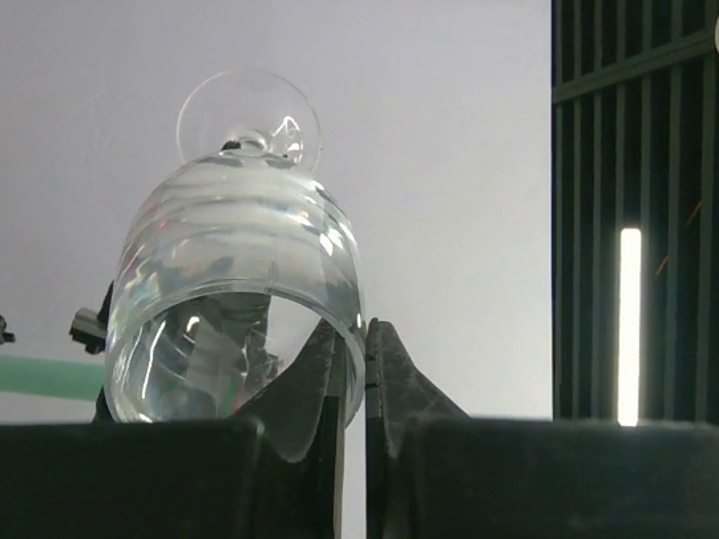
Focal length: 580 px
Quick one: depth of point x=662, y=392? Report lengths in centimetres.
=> Roughly 220.5 centimetres.
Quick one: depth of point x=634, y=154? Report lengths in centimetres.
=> Point x=634, y=154 sits about 229.9 centimetres away.
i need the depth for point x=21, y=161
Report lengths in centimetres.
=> I'd say 71.1 centimetres.
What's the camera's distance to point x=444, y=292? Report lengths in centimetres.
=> About 85.6 centimetres.
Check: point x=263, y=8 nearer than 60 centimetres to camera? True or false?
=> False.
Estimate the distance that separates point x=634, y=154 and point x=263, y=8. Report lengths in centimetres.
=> Roughly 198.0 centimetres in a straight line.
